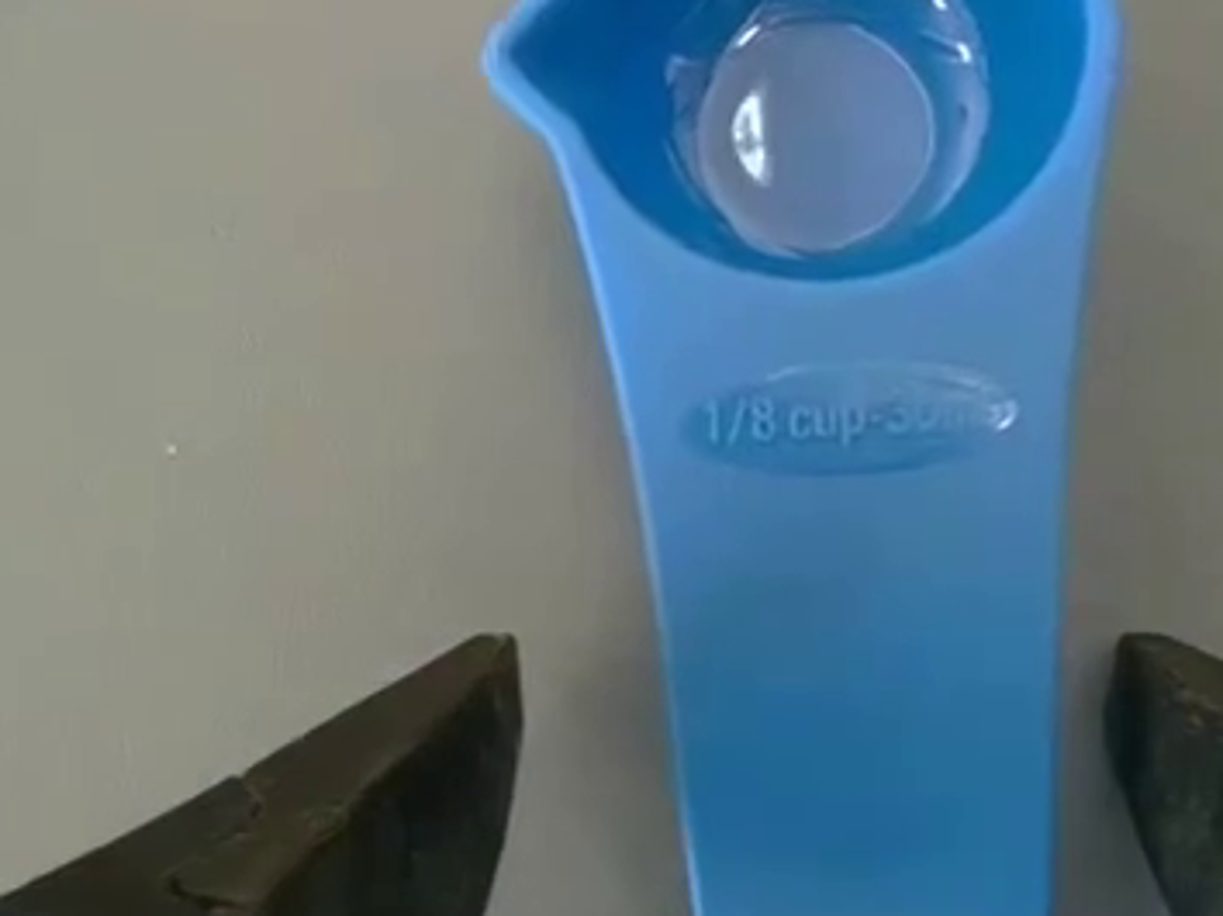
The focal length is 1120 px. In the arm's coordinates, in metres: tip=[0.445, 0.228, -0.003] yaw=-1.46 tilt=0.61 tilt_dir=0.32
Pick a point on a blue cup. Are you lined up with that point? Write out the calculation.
Blue cup: pixel (813, 375)
Spot straight below the gripper: (822, 684)
Error right in the picture: about 0.001 m
Error up in the picture: about 0.021 m
Picture right, in the arm's axes = (cos(yaw), sin(yaw)) = (cos(-1.46), sin(-1.46)) = (0.111, -0.994)
Picture up, in the arm's axes = (-sin(yaw), cos(yaw)) = (0.994, 0.111)
Move = error right * picture right + error up * picture up = 0.001 * (0.111, -0.994) + 0.021 * (0.994, 0.111) = (0.021, 0.001) m
Target = tip + move = (0.445, 0.228) + (0.021, 0.001) = (0.466, 0.229) m
Length of the move = sqrt(0.021^2 + 0.001^2) = 0.021 m
Lined up (within 0.02 m)? 0.021 >= 0.02, so no
